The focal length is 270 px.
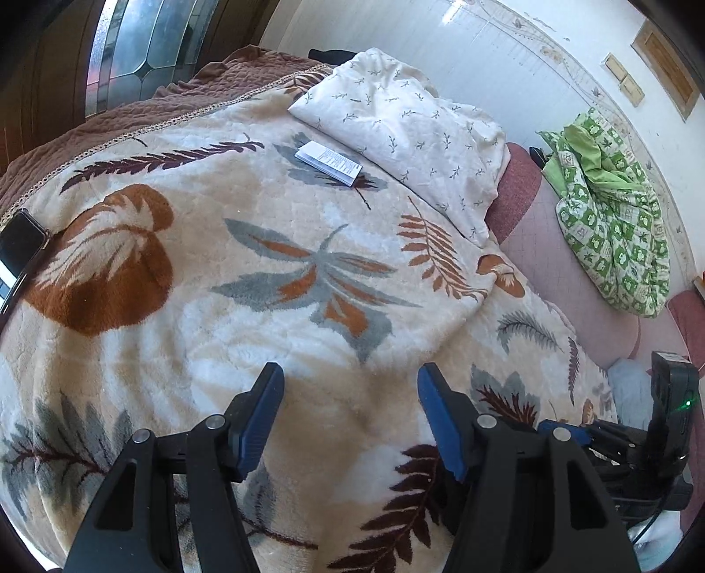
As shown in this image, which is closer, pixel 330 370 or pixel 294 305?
pixel 330 370

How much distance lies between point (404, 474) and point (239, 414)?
0.127 meters

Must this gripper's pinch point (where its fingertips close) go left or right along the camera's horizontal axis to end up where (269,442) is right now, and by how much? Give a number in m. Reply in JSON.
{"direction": "left", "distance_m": 0.036}

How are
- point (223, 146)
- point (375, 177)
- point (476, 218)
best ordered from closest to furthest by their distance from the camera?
point (223, 146) → point (375, 177) → point (476, 218)

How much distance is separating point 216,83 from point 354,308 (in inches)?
17.31

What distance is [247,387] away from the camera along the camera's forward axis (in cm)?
11.8

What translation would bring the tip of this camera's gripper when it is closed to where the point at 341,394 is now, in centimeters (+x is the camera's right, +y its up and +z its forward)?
(-0.5, -1.5, 0.1)

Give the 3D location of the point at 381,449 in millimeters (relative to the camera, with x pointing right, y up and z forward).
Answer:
(19, -95, 149)

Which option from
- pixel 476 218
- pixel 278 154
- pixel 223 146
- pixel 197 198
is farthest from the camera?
pixel 476 218

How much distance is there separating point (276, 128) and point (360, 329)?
0.308 m

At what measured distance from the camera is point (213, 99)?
282mm

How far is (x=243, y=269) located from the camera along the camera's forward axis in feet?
0.585

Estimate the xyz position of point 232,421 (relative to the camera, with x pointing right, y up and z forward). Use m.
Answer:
(-0.037, -0.040, 0.073)

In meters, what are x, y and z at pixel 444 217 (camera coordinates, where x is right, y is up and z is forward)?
(0.148, 0.125, 0.402)

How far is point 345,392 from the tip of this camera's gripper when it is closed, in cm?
1.5

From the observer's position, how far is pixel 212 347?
0.431ft

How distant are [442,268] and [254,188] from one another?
23.1cm

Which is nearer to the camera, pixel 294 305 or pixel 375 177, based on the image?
pixel 294 305

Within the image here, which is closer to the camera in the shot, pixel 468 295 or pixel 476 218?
pixel 468 295

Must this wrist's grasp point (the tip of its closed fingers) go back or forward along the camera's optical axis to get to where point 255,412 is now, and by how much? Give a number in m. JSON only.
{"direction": "back", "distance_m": 0.051}

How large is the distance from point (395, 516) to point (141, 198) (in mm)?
264

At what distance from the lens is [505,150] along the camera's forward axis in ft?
1.537

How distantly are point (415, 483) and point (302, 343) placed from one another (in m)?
0.122

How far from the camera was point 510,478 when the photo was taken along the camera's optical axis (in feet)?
0.158

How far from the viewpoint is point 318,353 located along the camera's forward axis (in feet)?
0.451

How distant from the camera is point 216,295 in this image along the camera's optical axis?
0.154 m

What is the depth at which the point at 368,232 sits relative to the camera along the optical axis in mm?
280
